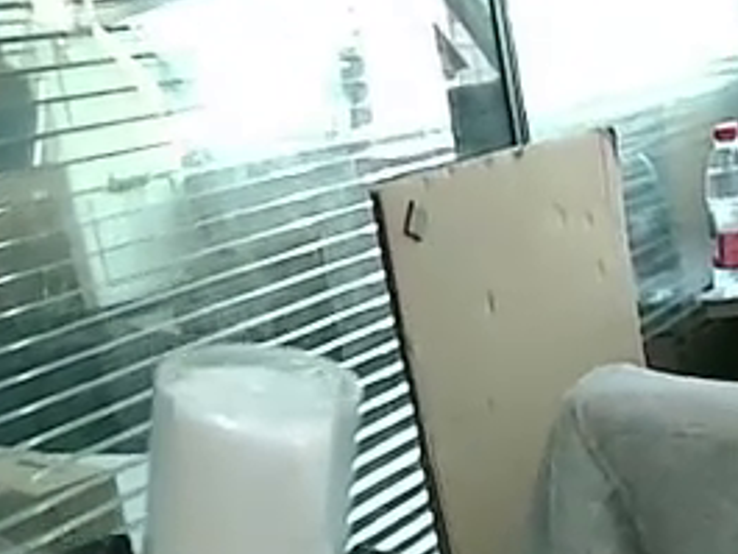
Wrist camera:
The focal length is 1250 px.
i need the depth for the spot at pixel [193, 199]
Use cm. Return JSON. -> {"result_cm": 101.8}
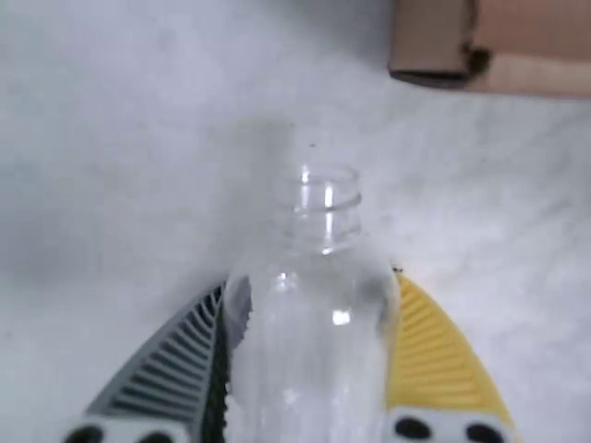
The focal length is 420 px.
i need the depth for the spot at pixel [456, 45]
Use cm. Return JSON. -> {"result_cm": 5.5}
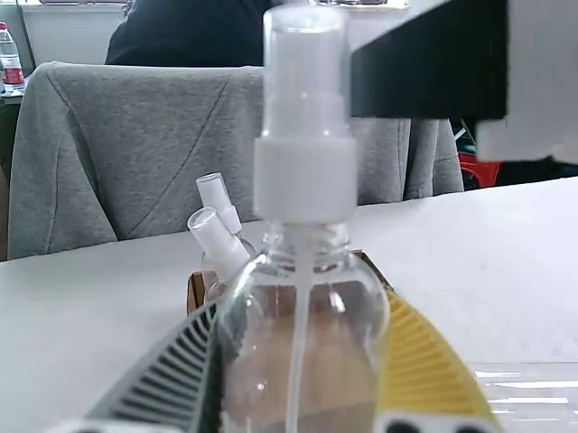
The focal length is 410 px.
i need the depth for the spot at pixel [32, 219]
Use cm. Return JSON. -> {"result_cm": 51.0}
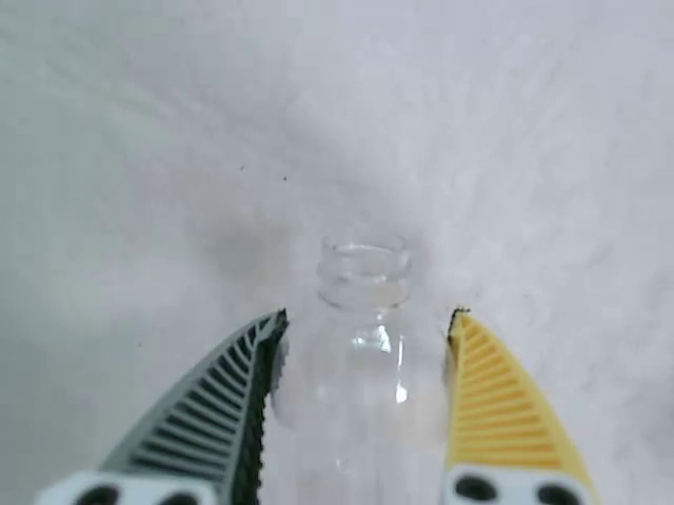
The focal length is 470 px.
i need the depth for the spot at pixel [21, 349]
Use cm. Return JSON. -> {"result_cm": 14.3}
